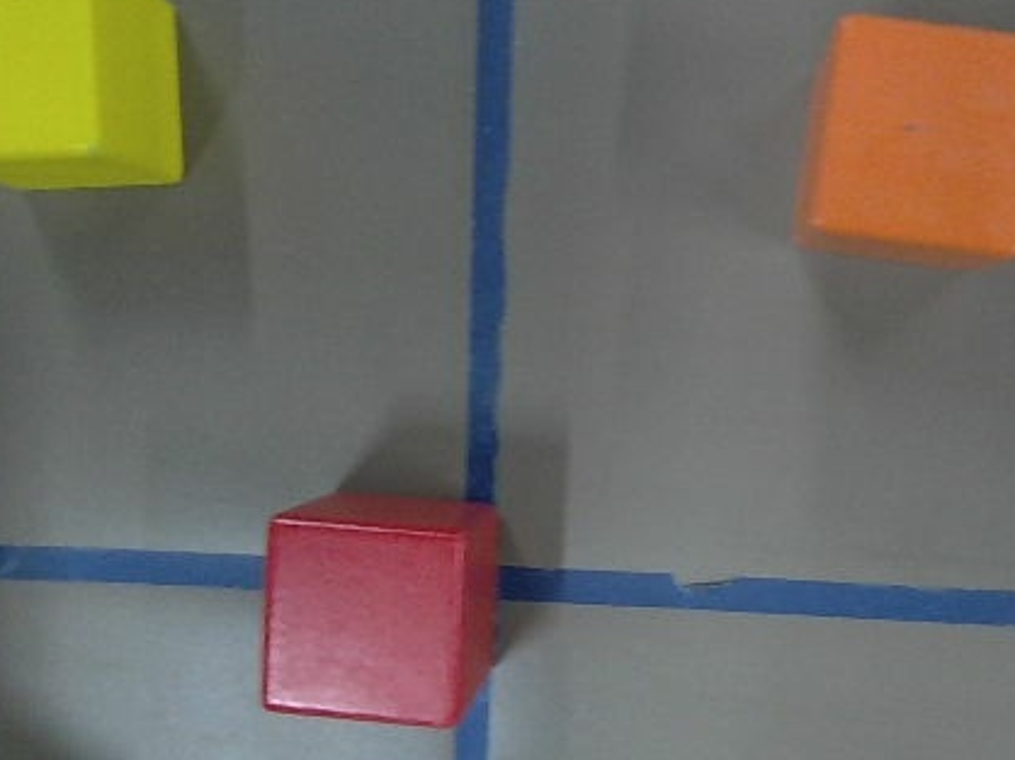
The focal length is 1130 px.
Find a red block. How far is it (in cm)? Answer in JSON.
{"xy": [380, 583], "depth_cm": 27.0}
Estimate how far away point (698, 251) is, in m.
0.307
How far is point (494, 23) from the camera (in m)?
0.305
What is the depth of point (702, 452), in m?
0.312
